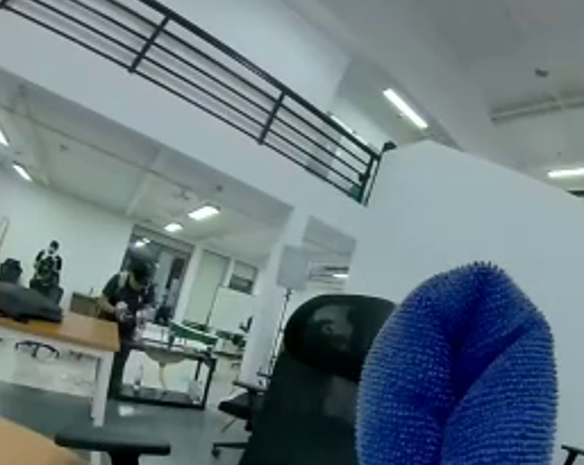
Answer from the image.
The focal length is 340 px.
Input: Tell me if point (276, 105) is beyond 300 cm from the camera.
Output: Yes
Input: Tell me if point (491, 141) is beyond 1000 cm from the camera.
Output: No
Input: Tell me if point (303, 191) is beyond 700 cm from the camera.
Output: No
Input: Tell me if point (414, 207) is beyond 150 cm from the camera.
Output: Yes
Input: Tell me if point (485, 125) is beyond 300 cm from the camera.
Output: Yes
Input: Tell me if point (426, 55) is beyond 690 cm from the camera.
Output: No
